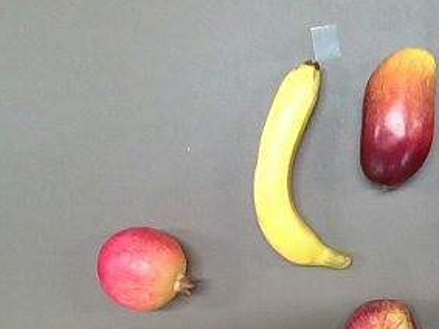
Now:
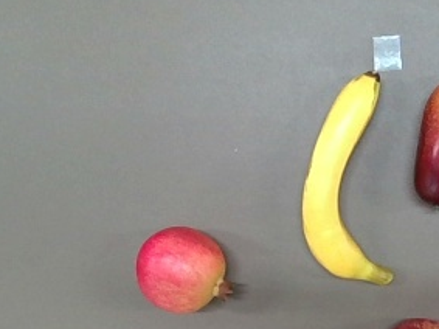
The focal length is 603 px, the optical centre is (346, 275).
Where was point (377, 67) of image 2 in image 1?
[317, 56]
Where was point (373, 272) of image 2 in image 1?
[330, 257]
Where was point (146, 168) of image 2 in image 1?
[103, 172]
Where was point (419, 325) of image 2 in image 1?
[378, 304]
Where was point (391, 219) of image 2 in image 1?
[344, 204]
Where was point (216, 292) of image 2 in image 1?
[177, 287]
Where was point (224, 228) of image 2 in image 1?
[182, 225]
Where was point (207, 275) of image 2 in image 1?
[165, 270]
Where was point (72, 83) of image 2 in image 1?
[25, 95]
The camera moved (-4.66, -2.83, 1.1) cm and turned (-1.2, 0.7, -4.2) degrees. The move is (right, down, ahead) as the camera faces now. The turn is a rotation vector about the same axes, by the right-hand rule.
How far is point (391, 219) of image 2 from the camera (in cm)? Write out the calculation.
Match in image 1: (344, 204)
Lens distortion: small
With the camera's turn undone = (344, 204) rotated by (1.2, -0.7, 4.2) degrees = (342, 191)
Parallax in x = 342 - 391 = -49 px
Pixels from centre = 342 - 346 = -4 px
Depth = (focal length * move right - pixels from centre * move ahead) / parallax = (603 * (-4.66) - (-4) * 1.1) / (-49) = (-2809.98 - (-4.4)) / (-49) = -2805.58 / (-49) = 57.3 cm
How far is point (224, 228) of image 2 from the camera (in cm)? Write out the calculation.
Match in image 1: (182, 225)
Lens distortion: small
With the camera's turn undone = (182, 225) rotated by (1.2, -0.7, 4.2) degrees = (178, 200)
Parallax in x = 178 - 224 = -46 px
Pixels from centre = 178 - 346 = -168 px
Depth = (focal length * move right - pixels from centre * move ahead) / parallax = (603 * (-4.66) - (-168) * 1.1) / (-46) = (-2809.98 - (-184.8)) / (-46) = -2625.18 / (-46) = 57.1 cm
